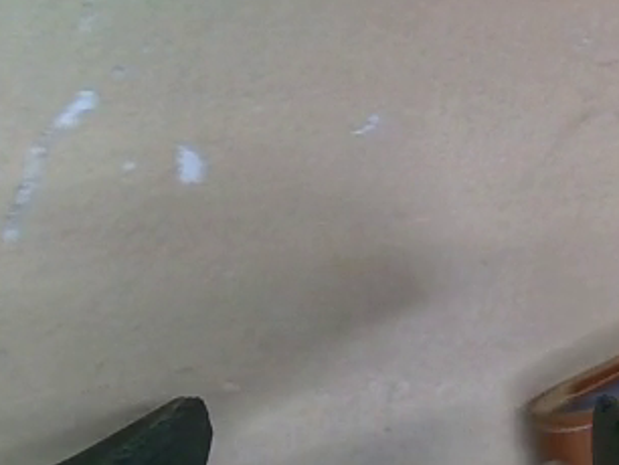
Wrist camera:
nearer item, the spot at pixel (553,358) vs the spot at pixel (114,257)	The spot at pixel (114,257).
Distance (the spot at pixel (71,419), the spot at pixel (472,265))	3.5 in.
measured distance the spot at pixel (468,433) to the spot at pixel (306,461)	1.6 in.
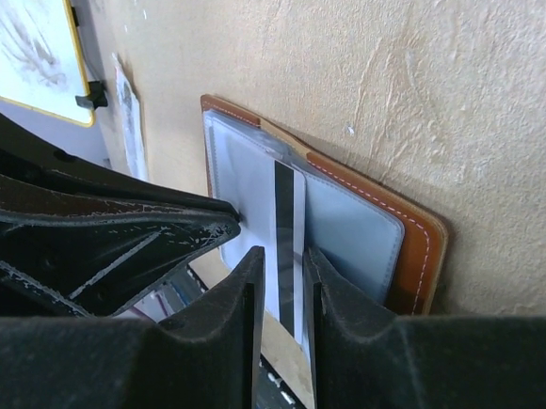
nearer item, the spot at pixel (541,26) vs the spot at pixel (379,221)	The spot at pixel (541,26).
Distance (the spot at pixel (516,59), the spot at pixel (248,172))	4.4 in.
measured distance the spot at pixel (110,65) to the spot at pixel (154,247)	13.9 in.
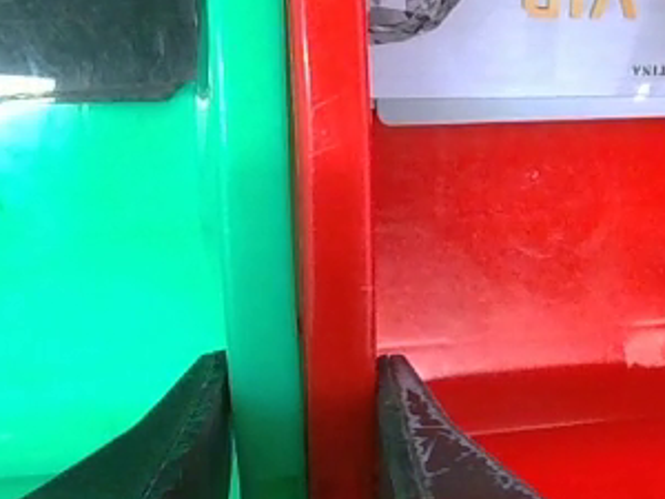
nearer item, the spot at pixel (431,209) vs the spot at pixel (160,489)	The spot at pixel (160,489).
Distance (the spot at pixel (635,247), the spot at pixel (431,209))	2.0 in.
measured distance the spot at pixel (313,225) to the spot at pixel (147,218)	3.4 in.
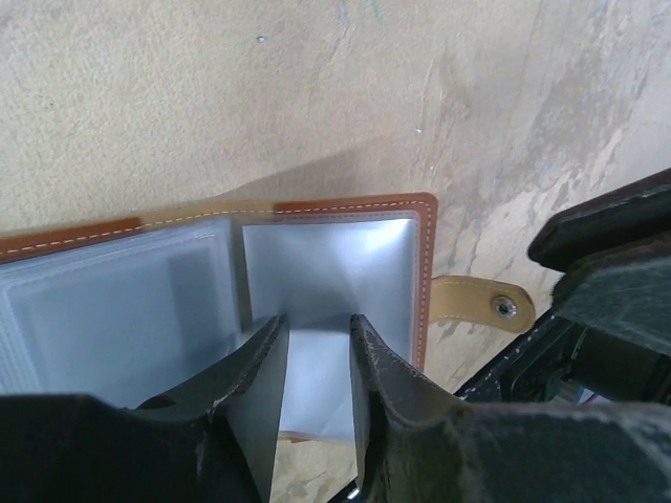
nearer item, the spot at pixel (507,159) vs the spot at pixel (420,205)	The spot at pixel (420,205).
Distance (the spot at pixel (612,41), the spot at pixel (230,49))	10.1 in.
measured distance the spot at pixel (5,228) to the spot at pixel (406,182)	5.6 in.
